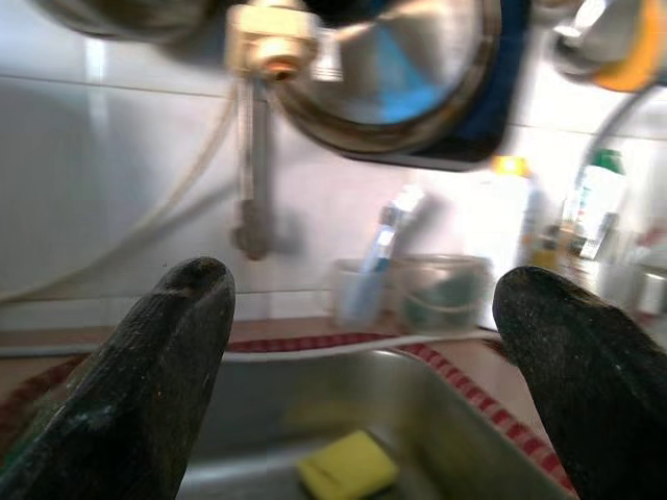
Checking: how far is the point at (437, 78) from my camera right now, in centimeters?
44.1 centimeters.

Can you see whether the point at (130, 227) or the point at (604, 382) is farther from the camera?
The point at (130, 227).

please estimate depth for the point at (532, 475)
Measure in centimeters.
31.8 centimeters.

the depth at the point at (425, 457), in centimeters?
45.5 centimeters.

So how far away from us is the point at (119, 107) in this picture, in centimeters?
44.0 centimeters.

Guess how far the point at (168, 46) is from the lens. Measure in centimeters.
44.0 centimeters.

